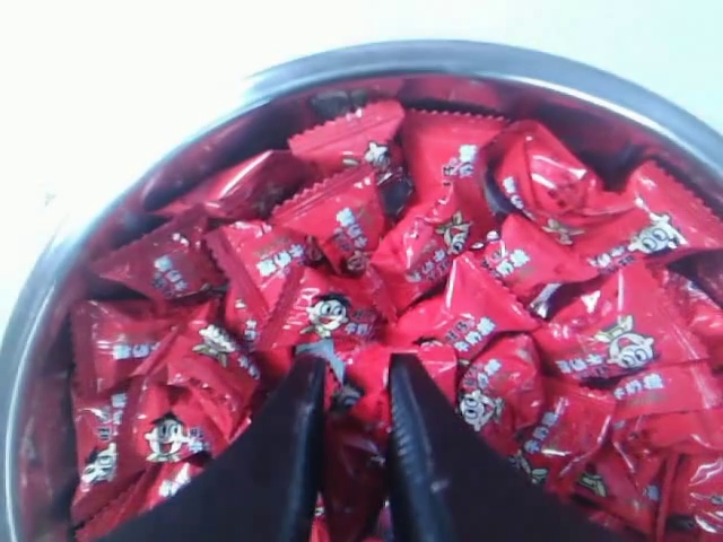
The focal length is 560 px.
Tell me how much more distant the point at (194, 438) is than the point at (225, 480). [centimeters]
9.4 cm
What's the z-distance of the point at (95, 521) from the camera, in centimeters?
16.9 cm
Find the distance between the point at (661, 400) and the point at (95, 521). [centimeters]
16.7 cm
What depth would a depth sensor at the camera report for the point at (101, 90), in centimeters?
18.3 cm
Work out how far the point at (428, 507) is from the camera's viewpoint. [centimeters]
8.3 cm
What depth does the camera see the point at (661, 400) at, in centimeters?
15.2 cm
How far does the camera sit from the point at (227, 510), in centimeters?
6.4 cm
